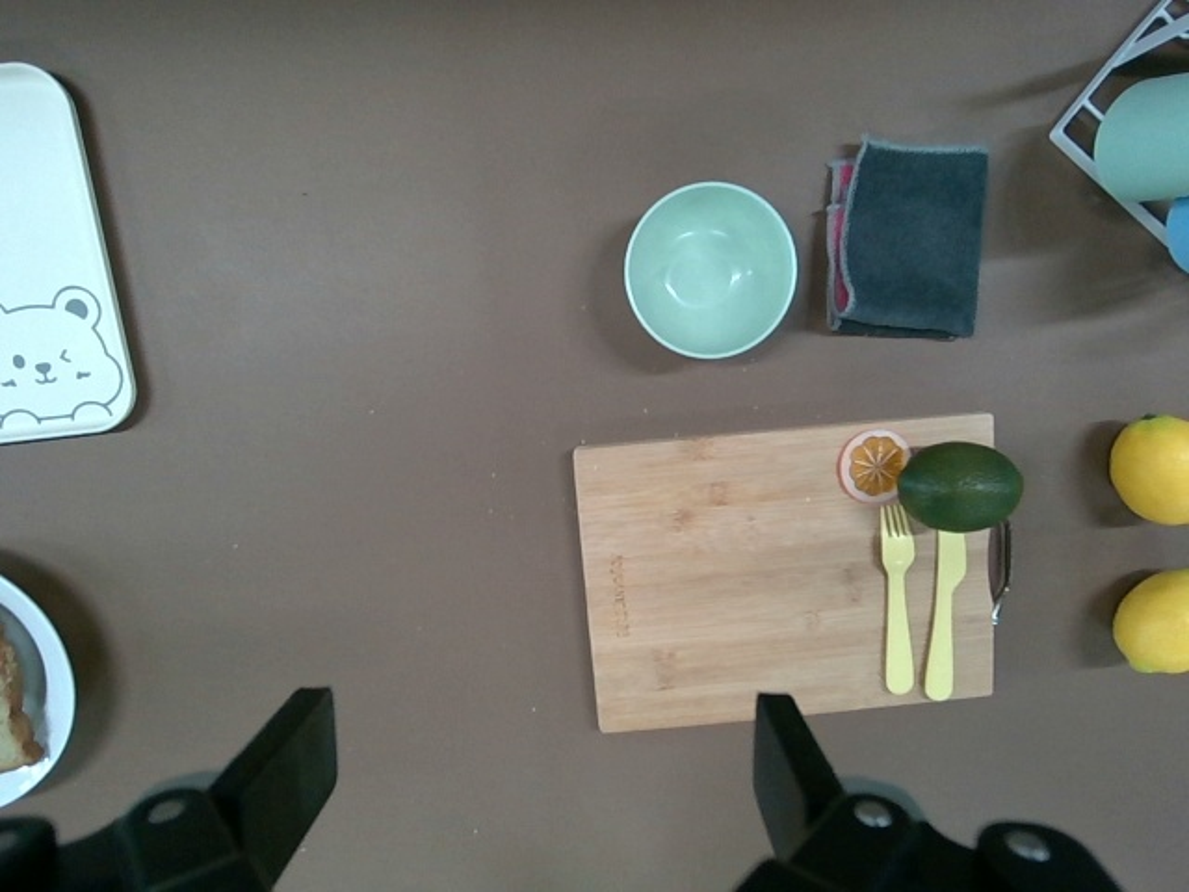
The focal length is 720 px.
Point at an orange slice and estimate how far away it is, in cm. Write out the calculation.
Position in the image: (874, 459)
Edges: (859, 500), (883, 430)
Size in pixels = sqrt((883 - 859)**2 + (500 - 430)**2) = 74 px
Actual size ~ 5.7 cm
Depth = focal length * actual size / size in pixels = 720 * 5.7 / 74 = 55.5 cm
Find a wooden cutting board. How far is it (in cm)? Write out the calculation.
Position in the image: (732, 571)
Edges: (782, 429), (807, 712)
Size in pixels = sqrt((807 - 782)**2 + (712 - 429)**2) = 284 px
Actual size ~ 23.7 cm
Depth = focal length * actual size / size in pixels = 720 * 23.7 / 284 = 60.1 cm
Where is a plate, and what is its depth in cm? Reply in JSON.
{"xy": [34, 640], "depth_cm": 55.8}
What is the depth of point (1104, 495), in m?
0.578
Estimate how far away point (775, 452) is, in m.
0.557
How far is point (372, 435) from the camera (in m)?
0.565
